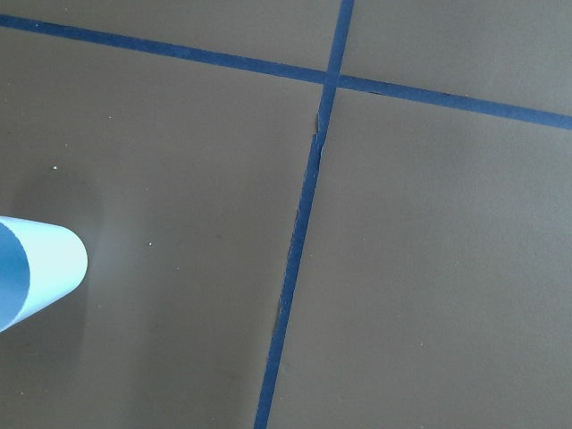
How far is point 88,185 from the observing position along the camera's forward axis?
33.3cm

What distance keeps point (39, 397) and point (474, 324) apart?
351mm

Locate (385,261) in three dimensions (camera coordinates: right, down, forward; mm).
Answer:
(76, 37, 320)

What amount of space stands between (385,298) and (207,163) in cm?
17.5

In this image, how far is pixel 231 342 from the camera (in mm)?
327

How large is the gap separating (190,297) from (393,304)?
0.159 m

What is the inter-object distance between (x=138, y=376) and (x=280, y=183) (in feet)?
0.630

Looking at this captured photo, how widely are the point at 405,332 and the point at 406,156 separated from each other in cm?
13.6

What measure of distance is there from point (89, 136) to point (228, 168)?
116 millimetres

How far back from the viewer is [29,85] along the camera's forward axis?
13.24 inches

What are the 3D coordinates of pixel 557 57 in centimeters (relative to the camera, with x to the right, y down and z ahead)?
(20.5, -11.8, 31.3)

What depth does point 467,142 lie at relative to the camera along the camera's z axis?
0.316 m

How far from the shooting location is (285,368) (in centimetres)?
32.4

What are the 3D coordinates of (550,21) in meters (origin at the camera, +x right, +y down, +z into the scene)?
(0.201, -0.146, 0.313)

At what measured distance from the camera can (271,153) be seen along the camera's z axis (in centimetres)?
32.5

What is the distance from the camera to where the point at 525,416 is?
0.314m

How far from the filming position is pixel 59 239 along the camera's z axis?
0.981ft

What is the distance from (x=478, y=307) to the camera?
1.037 ft
